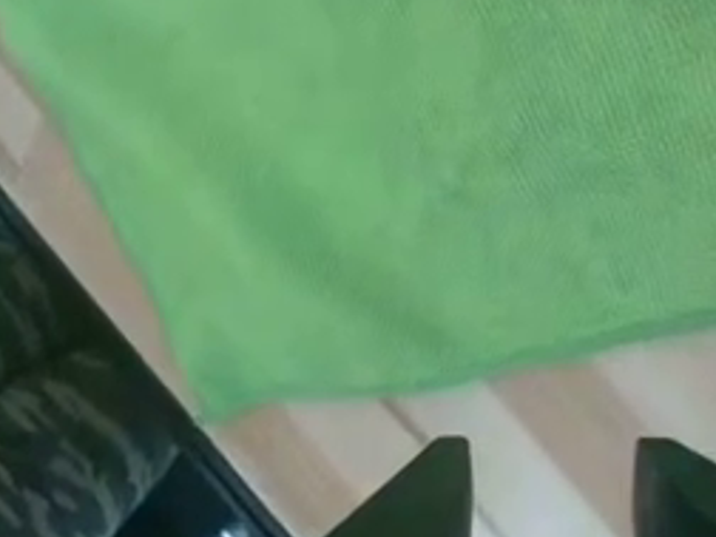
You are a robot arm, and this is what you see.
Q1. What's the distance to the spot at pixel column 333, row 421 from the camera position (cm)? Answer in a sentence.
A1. The z-distance from the camera to the spot at pixel column 333, row 421 is 34.1 centimetres.

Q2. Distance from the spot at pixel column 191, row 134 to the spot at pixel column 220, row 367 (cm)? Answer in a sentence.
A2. Going straight from the spot at pixel column 220, row 367 to the spot at pixel column 191, row 134 covers 9.5 centimetres.

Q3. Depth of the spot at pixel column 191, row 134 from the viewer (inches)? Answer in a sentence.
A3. Relative to the camera, the spot at pixel column 191, row 134 sits at a depth of 12.7 inches.

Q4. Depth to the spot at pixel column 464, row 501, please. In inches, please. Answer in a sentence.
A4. In this image, the depth of the spot at pixel column 464, row 501 is roughly 3.5 inches.

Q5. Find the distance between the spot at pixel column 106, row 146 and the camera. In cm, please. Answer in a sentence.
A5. The camera sees the spot at pixel column 106, row 146 at a depth of 35.3 centimetres.

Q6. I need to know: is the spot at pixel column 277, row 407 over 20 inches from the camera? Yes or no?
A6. no

